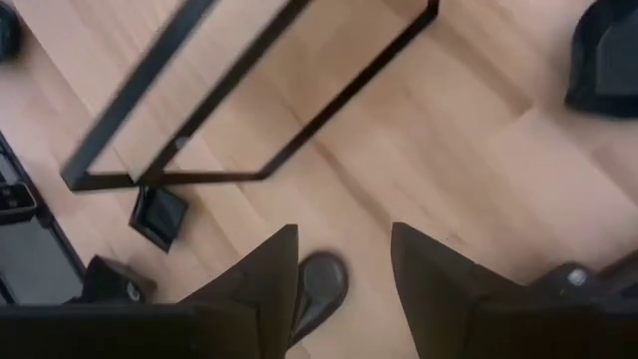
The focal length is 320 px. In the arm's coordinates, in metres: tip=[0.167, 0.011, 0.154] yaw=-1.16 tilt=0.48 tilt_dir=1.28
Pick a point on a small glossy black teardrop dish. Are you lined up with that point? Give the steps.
Small glossy black teardrop dish: pixel (603, 79)
Spot straight below the gripper: (404, 193)
Gap right in the picture ≈ 0.120 m
Gap up in the picture ≈ 0.076 m
Picture right, in the arm's axes = (cos(yaw), sin(yaw)) = (cos(-1.16), sin(-1.16)) = (0.399, -0.917)
Picture up, in the arm's axes = (-sin(yaw), cos(yaw)) = (0.917, 0.399)
Move = gap right · picture right + gap up · picture up = 0.120 · (0.399, -0.917) + 0.076 · (0.917, 0.399) = (0.118, -0.080) m
Target = tip + move = (0.167, 0.011) + (0.118, -0.080) = (0.285, -0.069) m
Distance to move = √(0.118² + (-0.080)²) = 0.143 m
Lined up (within 0.02 m)? 0.143 ≥ 0.02, so no
